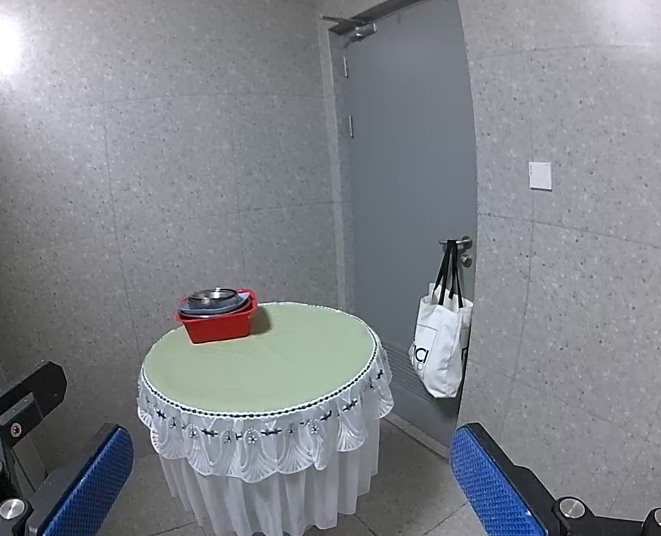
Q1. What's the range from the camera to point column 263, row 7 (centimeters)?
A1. 169.5 centimeters.

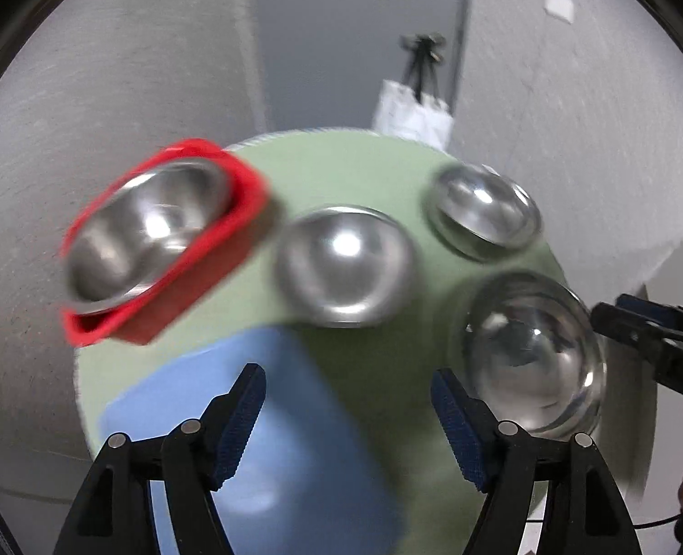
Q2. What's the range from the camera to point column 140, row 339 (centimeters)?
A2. 20.6 centimeters.

